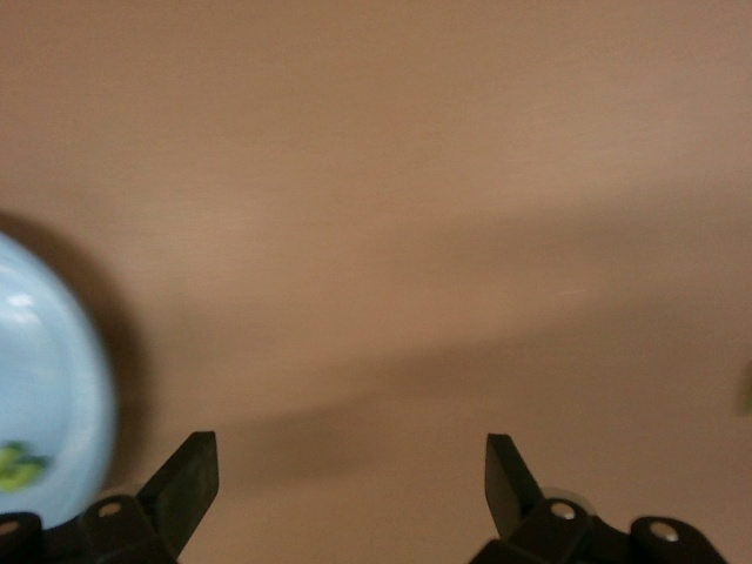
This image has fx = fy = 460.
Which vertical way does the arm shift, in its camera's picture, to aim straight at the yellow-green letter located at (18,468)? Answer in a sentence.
In image space, the end effector points at the yellow-green letter located at (18,468) after moving down.
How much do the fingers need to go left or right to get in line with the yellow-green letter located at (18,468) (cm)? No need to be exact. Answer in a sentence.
The lateral offset of the yellow-green letter located at (18,468) from the gripper fingertips is 19 centimeters to the left.
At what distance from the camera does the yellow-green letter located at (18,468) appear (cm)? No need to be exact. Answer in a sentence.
The range from the camera to the yellow-green letter located at (18,468) is 25 centimeters.
